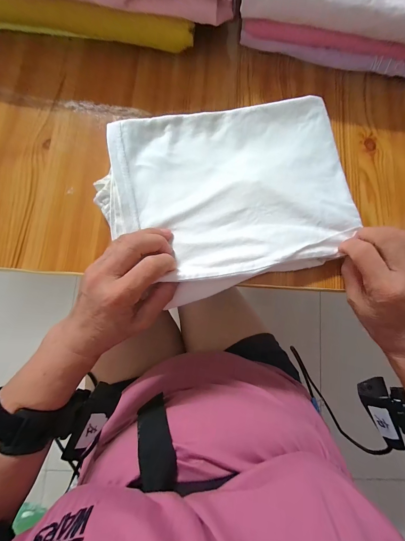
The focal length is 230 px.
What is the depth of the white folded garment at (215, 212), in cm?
25.7
